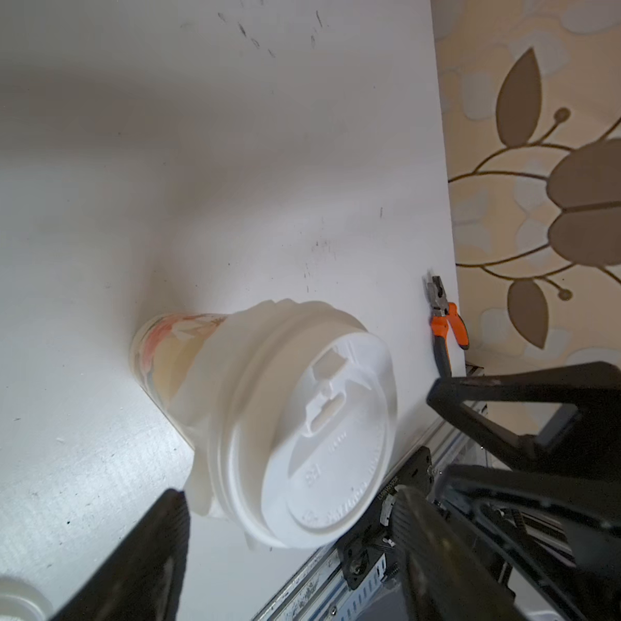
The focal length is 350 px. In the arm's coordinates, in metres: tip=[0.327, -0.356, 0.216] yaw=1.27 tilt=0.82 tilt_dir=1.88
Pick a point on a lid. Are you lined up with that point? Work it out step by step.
Lid: pixel (309, 460)
Where the gripper would land if it went straight down: (254, 480)
Offset right in the image: about 0.023 m
Offset up in the image: about 0.000 m
Image right, in the arm's axes = (cos(yaw), sin(yaw)) = (cos(1.27), sin(1.27)) = (0.296, 0.955)
Image up, in the arm's axes = (-sin(yaw), cos(yaw)) = (-0.955, 0.296)
Move = offset right * image right + offset up * image up = 0.023 * (0.296, 0.955) + 0.000 * (-0.955, 0.296) = (0.007, 0.022) m
Goal = tip + move = (0.327, -0.356) + (0.007, 0.022) = (0.334, -0.334) m
Length of the move = sqrt(0.007^2 + 0.022^2) = 0.023 m
Lined up (within 0.02 m)? 0.023 >= 0.02, so no
